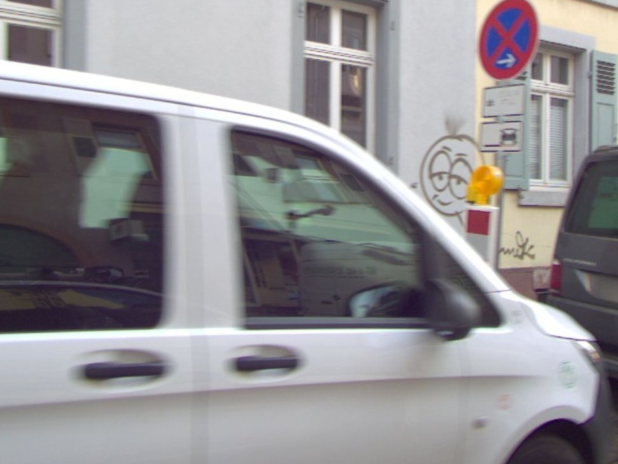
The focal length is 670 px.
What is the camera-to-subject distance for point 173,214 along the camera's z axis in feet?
6.09

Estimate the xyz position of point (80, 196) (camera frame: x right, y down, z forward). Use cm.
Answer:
(-58, -9, 168)

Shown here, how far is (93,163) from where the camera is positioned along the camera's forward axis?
1.75m

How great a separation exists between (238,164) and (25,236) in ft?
2.10

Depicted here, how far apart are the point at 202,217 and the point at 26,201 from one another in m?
0.49

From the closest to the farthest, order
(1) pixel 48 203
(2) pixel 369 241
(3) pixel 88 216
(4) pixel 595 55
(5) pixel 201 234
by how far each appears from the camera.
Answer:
(1) pixel 48 203 < (3) pixel 88 216 < (5) pixel 201 234 < (2) pixel 369 241 < (4) pixel 595 55

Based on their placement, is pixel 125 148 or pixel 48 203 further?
pixel 125 148

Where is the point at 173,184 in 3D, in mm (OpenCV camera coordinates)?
(-385, -127, 1872)

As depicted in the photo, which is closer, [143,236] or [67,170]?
[67,170]

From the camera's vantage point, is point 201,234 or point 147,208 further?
point 201,234

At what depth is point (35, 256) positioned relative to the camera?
1.60m

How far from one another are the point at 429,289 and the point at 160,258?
95cm

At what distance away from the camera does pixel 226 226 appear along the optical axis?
1879mm

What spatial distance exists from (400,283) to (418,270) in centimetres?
8

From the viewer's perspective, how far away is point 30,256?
1.59 m

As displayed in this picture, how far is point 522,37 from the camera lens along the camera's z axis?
4.77 m

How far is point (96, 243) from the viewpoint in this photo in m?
1.74

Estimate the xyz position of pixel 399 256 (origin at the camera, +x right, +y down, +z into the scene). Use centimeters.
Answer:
(32, 8, 239)

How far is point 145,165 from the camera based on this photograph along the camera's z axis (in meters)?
1.87

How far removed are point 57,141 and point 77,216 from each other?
0.68 feet

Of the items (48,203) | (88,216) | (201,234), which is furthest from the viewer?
(201,234)

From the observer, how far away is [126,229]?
181 cm

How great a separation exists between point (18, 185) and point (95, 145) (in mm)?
231
